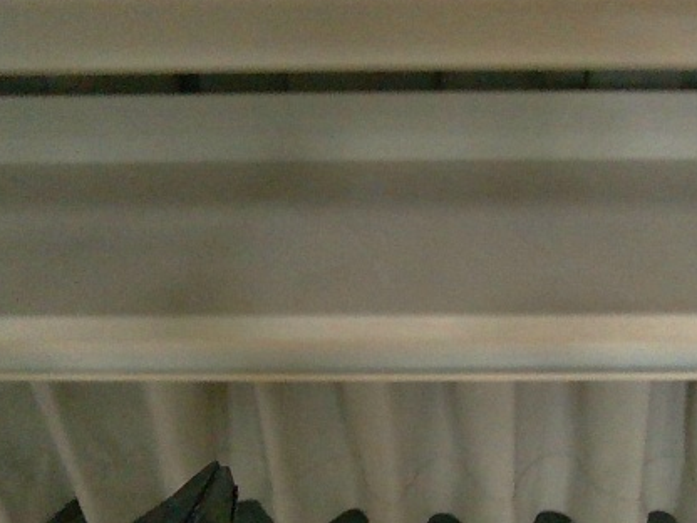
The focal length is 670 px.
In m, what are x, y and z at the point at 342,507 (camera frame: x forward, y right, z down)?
(0.797, -0.007, 0.300)

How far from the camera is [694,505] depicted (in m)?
0.727

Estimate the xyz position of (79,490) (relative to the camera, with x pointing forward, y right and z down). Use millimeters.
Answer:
(788, -311, 267)

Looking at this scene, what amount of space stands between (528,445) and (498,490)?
65 mm

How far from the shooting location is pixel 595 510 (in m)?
0.749

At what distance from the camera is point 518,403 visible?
2.443ft

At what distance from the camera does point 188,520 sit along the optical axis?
85 millimetres

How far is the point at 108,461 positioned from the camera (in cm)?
79.4

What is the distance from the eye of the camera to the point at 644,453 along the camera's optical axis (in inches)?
28.12

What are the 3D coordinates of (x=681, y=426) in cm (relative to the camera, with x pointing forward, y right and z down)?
(73.3, 39.0, 19.3)

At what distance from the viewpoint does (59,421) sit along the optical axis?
771 millimetres

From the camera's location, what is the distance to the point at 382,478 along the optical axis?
75.4cm

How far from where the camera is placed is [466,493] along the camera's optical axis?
0.769m
